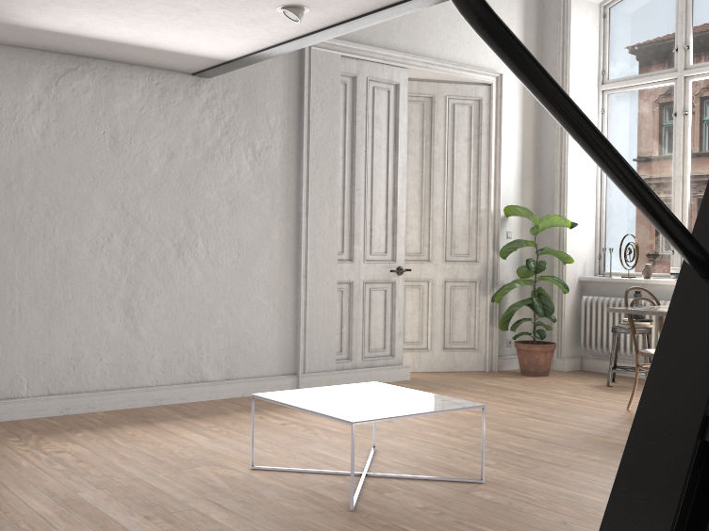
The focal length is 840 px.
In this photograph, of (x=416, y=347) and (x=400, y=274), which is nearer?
(x=400, y=274)

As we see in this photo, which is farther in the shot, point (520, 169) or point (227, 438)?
point (520, 169)

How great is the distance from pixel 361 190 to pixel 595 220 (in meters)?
2.81

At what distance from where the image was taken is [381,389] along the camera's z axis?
4.61m

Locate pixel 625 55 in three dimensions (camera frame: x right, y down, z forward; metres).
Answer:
(2.70, -2.11, 8.49)

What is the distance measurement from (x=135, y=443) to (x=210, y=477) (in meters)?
0.88

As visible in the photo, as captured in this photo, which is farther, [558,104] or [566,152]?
[566,152]

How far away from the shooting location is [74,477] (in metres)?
4.09

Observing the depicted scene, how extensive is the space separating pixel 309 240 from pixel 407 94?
1.72 meters

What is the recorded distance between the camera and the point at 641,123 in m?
8.35

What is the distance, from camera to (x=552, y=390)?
723cm

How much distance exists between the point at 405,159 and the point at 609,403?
2703 millimetres

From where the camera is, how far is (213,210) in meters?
6.33

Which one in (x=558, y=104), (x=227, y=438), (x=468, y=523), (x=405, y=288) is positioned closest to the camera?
(x=558, y=104)

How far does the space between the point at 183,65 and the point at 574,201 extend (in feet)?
14.3

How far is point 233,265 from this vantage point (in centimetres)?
645

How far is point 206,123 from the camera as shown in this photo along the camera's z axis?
6271mm

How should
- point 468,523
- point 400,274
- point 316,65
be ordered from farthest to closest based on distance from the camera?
point 400,274
point 316,65
point 468,523

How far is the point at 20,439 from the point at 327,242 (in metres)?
3.03

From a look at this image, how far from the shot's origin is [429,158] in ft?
26.6

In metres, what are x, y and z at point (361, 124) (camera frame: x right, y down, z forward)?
(0.06, -1.22, 7.25)

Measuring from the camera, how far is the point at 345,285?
7196 mm

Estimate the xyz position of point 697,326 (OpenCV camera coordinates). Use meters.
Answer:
(0.40, 0.07, 1.00)
